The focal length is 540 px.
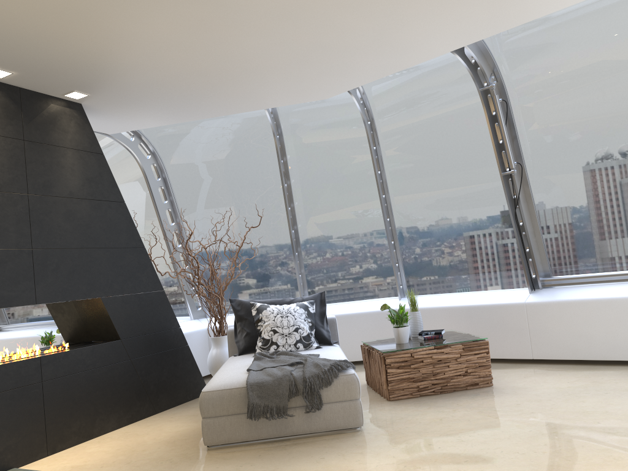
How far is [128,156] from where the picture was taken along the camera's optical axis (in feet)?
21.5

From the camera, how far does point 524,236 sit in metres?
5.78

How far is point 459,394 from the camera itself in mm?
4642

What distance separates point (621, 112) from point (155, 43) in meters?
4.11

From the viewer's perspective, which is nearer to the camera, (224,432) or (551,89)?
(224,432)

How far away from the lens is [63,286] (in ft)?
14.6

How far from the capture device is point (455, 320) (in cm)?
603

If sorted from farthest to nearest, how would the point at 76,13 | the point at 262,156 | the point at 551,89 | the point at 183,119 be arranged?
the point at 262,156
the point at 183,119
the point at 551,89
the point at 76,13

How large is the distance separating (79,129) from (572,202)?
4.77 metres

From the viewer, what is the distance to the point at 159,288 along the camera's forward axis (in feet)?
17.8

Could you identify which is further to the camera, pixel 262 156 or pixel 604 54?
pixel 262 156

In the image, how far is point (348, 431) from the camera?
12.7 feet

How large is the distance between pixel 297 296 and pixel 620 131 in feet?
13.6

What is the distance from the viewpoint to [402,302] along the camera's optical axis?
21.8ft

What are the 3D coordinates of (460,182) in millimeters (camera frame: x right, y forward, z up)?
(1654, 6124, 597)

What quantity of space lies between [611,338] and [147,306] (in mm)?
4373

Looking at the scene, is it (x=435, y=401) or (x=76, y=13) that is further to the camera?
(x=435, y=401)

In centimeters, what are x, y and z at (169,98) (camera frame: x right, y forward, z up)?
(-133, 499, 126)

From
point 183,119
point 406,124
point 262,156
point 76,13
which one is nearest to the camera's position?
point 76,13

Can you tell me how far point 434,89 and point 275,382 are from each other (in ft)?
12.0

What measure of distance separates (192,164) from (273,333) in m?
2.85

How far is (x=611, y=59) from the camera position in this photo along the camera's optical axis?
16.1ft

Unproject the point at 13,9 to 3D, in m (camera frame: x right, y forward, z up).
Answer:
(-1.78, 3.21, 1.33)
